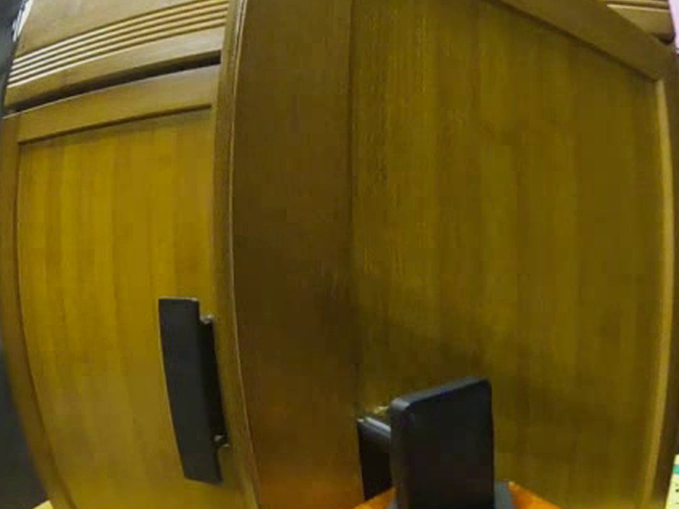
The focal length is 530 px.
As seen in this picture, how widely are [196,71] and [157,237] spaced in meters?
0.138

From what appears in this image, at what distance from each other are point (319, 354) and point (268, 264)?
1.36 inches

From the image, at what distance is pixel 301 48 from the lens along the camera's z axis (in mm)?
143

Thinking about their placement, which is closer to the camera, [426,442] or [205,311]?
[426,442]

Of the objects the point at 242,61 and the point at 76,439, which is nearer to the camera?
the point at 242,61

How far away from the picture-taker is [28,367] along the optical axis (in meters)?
0.398

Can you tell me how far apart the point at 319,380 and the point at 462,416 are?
4.5 centimetres

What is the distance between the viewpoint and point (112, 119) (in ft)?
1.188

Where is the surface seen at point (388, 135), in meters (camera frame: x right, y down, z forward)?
(0.015, -0.046, 0.168)

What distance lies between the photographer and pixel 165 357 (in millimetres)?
314

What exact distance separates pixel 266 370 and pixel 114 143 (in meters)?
0.307

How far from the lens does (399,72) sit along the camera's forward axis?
0.555ft

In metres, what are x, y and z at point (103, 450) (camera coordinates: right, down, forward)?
(-0.213, 0.184, 0.380)

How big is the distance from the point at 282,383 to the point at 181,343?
0.191 m

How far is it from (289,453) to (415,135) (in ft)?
0.412

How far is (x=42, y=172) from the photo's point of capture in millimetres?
387

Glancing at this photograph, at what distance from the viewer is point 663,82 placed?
0.856 ft

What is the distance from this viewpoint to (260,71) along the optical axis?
0.442ft

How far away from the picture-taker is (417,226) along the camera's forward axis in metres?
0.175

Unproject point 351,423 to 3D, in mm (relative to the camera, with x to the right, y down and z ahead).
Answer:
(2, 61, 156)

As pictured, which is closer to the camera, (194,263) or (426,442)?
(426,442)
